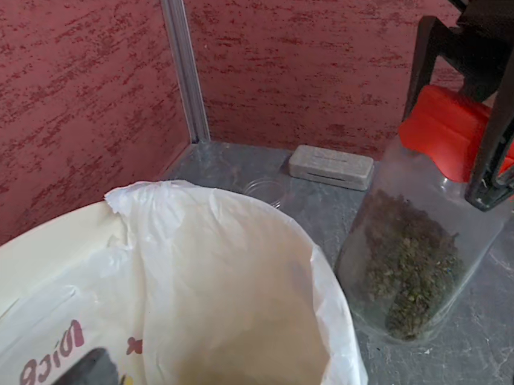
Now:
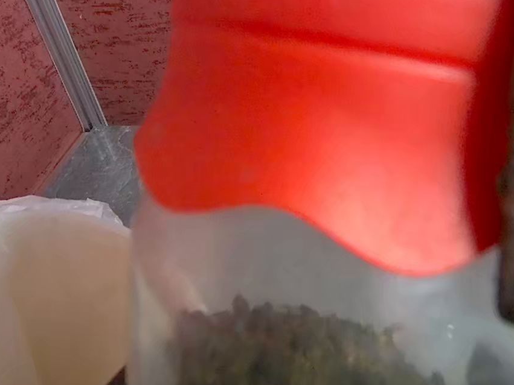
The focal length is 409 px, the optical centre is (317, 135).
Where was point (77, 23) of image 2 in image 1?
[201, 51]
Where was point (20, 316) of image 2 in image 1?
[171, 276]
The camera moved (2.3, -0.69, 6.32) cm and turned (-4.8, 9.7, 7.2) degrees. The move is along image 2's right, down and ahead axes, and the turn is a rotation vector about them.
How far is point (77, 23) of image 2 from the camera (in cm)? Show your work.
In image 1: (201, 51)
Lens distortion: small, but non-square pixels can throw off triangulation
Depth ~ 75.6 cm
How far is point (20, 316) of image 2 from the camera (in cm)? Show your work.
In image 1: (171, 276)
Lens distortion: small, but non-square pixels can throw off triangulation
Depth ~ 24.7 cm
